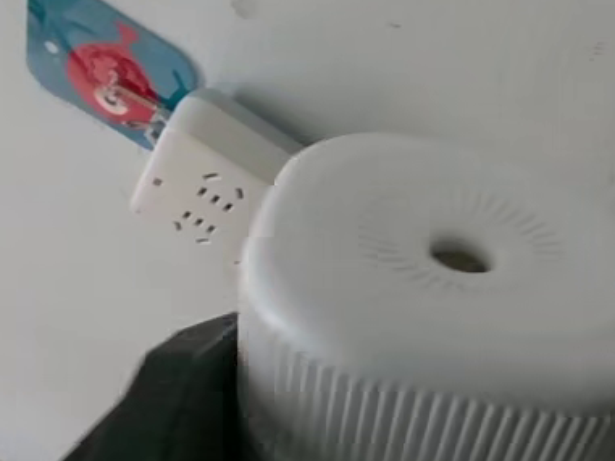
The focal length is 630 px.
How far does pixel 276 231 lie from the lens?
8.1 cm

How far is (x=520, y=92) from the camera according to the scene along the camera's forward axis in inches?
9.44

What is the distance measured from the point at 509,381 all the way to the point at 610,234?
34 millimetres

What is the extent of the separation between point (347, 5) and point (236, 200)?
4.26 inches

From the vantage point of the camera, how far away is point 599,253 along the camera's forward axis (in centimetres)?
8.1

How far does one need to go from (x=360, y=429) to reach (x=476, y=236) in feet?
0.103

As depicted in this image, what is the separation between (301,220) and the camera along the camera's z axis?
0.271 ft

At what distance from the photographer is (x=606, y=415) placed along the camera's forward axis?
0.065 metres

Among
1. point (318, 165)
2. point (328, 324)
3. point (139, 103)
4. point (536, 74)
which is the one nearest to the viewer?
point (328, 324)

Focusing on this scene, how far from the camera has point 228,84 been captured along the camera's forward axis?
12.45 inches

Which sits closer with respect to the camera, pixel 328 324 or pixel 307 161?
pixel 328 324

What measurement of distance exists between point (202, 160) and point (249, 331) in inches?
9.19

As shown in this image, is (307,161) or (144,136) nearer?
(307,161)

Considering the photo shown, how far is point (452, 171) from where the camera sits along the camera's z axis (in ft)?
0.325

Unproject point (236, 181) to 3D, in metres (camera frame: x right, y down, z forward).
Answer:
(-0.032, -0.022, 0.303)

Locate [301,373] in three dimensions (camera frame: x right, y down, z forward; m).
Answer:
(-0.001, 0.016, 0.070)

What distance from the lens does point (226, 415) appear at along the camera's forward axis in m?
0.082

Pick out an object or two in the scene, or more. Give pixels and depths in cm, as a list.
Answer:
- mosquito repellent heater (451, 376): 6.6 cm
